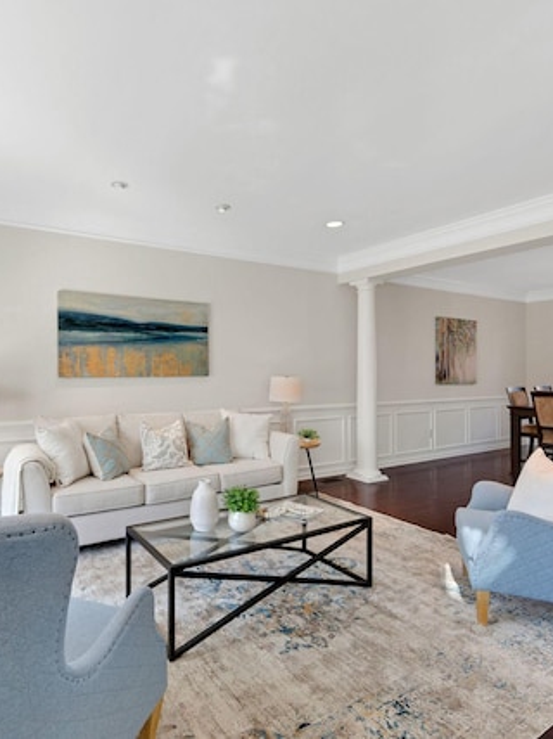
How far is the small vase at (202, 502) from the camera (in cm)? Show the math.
Edge pixels: (204, 478), (204, 533)
True size ≈ 29.5 cm
Size in the image = 533 − 478 = 55 px
Focal length ≈ 460 px
Distance from the camera = focal length × true size ÷ size in the image = 460 × 29.5 ÷ 55 = 246.7 cm
